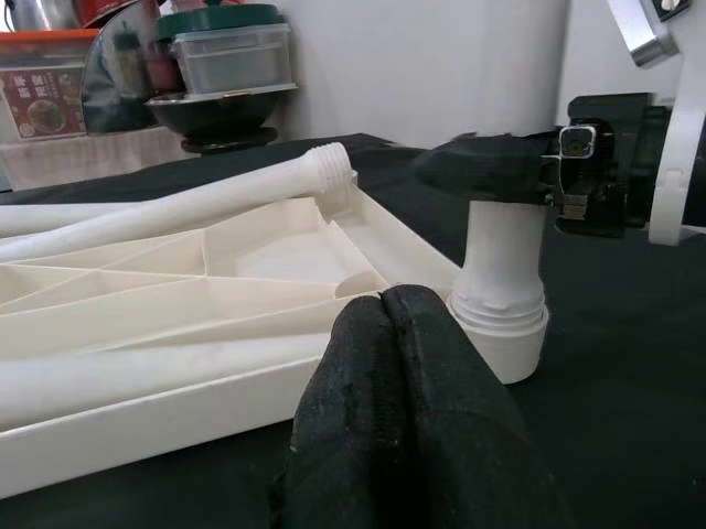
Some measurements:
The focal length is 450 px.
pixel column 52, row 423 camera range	173 millimetres
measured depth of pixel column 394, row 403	62 millimetres
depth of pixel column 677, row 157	159 millimetres
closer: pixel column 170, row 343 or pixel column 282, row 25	pixel column 170, row 343
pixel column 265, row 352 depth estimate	211 millimetres
